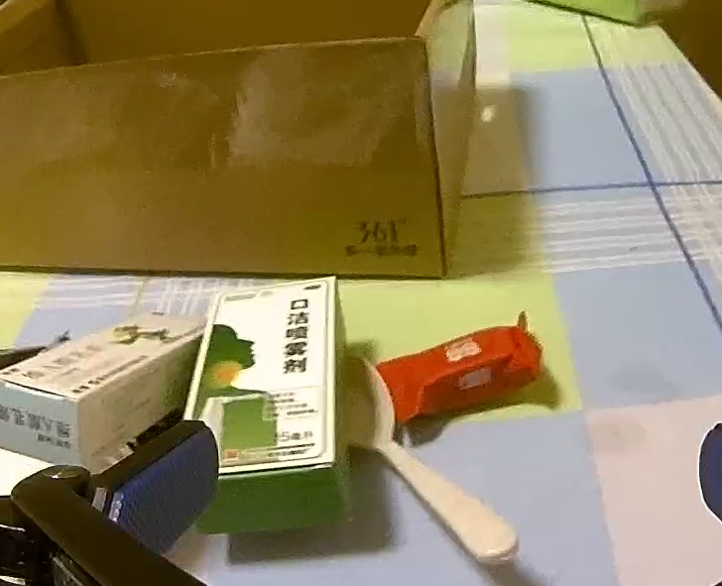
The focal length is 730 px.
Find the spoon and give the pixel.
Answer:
(452, 498)

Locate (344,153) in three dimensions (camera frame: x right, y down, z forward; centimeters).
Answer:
(-0.8, -6.2, 32.9)

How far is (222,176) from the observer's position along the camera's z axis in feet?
1.147

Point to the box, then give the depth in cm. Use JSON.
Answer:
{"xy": [184, 161], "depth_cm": 34.8}

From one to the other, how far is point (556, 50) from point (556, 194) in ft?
0.720

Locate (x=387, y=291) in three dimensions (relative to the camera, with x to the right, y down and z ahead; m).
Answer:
(0.013, -0.001, 0.369)

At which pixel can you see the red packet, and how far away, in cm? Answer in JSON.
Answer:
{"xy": [462, 374], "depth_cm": 28.7}

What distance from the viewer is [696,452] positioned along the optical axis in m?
0.263

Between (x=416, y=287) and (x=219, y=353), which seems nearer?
(x=219, y=353)

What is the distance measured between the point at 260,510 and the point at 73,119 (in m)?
0.217

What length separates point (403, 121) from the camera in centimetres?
31.3

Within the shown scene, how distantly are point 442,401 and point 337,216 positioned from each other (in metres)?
0.111

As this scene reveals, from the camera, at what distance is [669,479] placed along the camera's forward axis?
25.6cm

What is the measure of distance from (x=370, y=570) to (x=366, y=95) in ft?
0.625

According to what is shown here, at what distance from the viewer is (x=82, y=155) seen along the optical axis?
0.357m

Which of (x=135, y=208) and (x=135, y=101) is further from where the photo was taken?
(x=135, y=208)

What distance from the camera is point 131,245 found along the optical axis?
393mm

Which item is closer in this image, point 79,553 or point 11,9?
point 79,553

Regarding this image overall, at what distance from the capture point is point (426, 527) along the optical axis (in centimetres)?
25.9

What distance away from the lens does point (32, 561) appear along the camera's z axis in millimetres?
84
